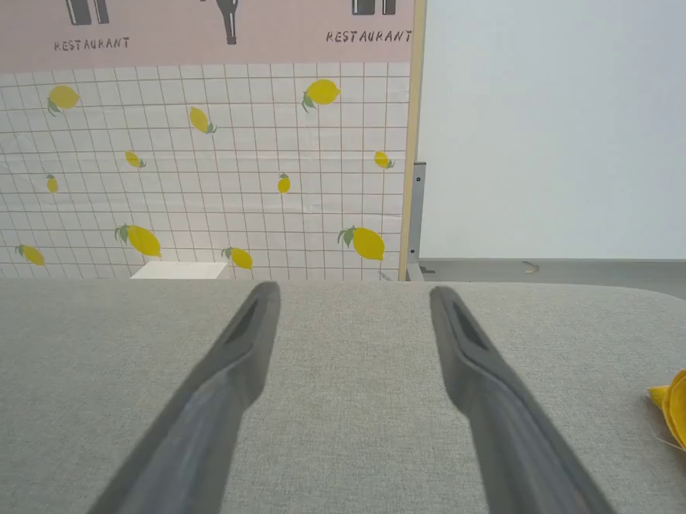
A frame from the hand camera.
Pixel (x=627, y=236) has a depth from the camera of 43.2 in.
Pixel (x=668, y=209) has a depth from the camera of 41.6 in.
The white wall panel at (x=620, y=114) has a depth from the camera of 37.7 in.
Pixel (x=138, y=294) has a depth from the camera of 17.3 in.
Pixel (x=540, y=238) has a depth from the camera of 43.8 in.
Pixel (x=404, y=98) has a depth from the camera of 31.9 in.
